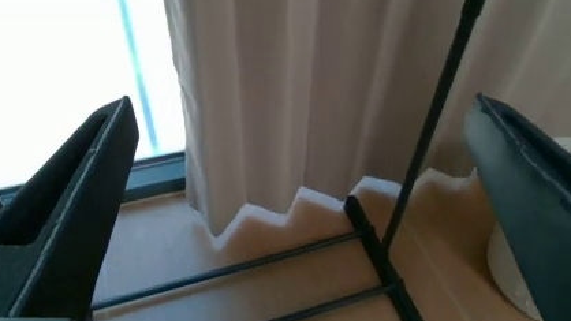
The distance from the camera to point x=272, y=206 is 1280mm.
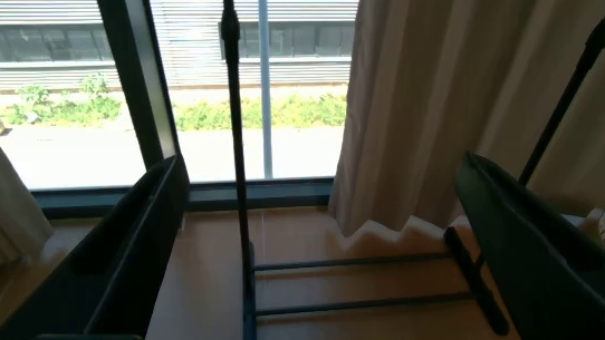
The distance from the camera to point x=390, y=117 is 1120mm.
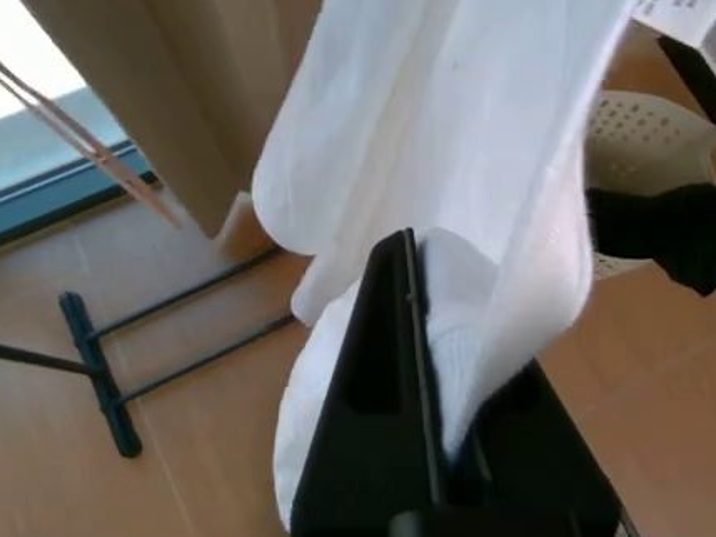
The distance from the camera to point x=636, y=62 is 1562mm.
